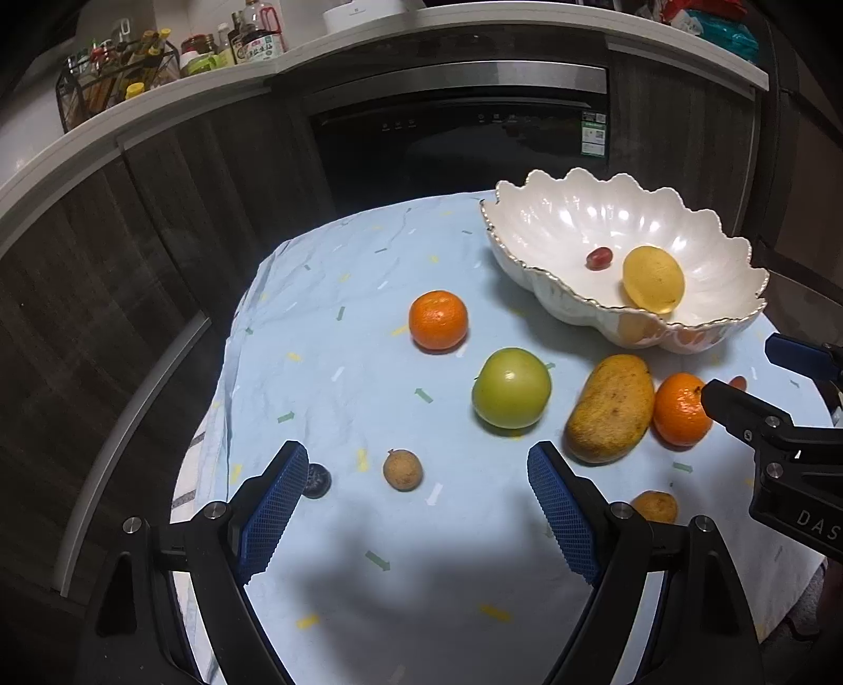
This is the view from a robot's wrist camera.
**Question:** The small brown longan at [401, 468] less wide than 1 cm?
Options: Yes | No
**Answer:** No

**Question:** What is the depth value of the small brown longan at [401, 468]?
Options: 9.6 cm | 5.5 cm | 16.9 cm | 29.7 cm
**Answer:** 16.9 cm

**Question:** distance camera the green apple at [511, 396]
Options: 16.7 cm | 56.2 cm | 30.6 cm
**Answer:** 16.7 cm

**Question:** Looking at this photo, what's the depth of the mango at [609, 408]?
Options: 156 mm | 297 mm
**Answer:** 156 mm

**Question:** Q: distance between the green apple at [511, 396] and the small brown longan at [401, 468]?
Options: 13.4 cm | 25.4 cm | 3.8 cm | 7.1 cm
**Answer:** 7.1 cm

